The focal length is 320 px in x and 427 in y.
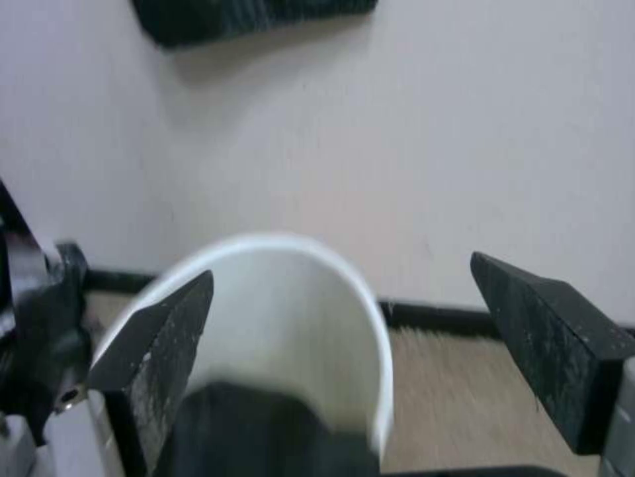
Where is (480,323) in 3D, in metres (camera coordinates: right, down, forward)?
(0.281, 0.108, 0.548)

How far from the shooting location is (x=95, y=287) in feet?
2.336

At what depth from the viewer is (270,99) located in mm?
435

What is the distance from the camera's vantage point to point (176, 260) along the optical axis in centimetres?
63.5

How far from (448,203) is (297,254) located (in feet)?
0.803

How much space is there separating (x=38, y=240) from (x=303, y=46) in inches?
27.20

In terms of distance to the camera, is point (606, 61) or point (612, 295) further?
point (612, 295)

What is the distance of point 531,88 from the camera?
14.32 inches

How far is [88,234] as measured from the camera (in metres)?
0.653

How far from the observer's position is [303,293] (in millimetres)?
351

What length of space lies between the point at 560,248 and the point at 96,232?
81.4cm

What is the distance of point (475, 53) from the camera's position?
1.178ft

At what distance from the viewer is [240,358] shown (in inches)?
14.89

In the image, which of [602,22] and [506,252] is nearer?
[602,22]

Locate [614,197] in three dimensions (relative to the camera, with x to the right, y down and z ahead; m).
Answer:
(0.377, -0.041, 0.401)

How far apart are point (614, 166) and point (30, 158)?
0.909m

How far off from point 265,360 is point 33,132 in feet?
1.709

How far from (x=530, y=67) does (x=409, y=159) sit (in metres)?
0.153

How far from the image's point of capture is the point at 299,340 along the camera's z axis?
1.225 feet

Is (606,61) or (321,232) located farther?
(321,232)

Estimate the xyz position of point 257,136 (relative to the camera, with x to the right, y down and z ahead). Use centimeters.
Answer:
(-8.6, -11.3, 46.7)
